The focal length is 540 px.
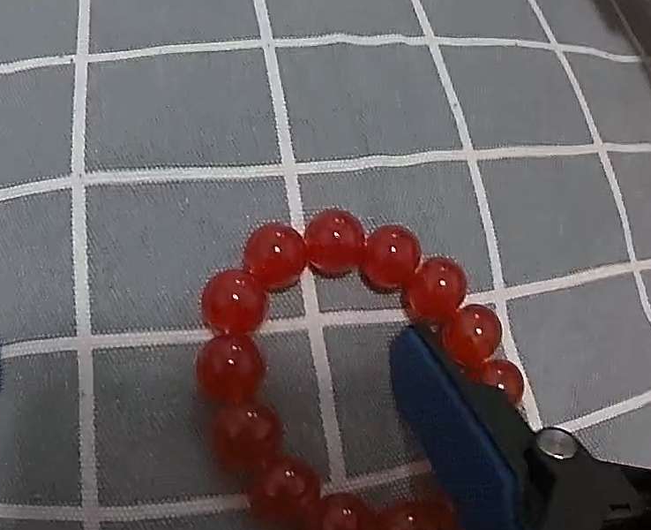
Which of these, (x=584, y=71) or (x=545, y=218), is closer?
(x=545, y=218)

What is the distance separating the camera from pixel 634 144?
0.518 ft

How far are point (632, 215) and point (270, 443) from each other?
124 mm

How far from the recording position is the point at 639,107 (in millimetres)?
165

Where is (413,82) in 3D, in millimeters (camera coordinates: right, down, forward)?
(26, -49, 143)

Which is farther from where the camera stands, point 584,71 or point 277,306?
point 584,71

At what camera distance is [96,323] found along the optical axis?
0.10 meters

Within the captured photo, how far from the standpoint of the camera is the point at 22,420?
9.3cm

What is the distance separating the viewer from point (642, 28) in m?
0.18

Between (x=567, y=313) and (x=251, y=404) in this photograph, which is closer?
(x=251, y=404)

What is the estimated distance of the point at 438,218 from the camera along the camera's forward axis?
5.20 inches

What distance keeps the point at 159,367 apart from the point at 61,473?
3.0cm

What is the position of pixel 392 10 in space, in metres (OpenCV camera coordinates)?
(0.023, -0.074, 0.150)

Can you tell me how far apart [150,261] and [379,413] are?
5.9 cm

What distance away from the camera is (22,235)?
106mm

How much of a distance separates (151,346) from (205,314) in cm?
1.3

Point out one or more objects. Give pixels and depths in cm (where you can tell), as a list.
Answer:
- bed cover (22, 15): 12.3 cm
- red bead bracelet (353, 386)

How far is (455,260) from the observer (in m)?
0.13
